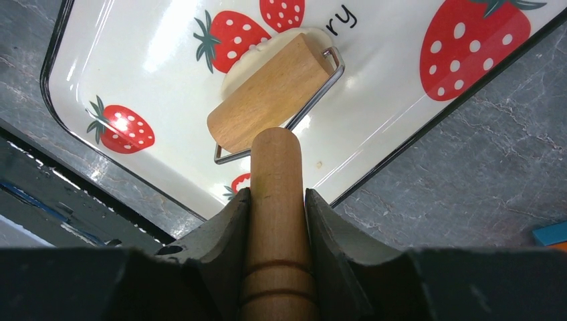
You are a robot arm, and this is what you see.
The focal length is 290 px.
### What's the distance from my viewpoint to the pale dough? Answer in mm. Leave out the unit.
215

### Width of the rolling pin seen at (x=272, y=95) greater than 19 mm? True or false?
true

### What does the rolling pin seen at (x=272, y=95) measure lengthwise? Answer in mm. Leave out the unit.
97

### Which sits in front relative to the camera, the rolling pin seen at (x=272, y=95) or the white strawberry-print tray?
rolling pin

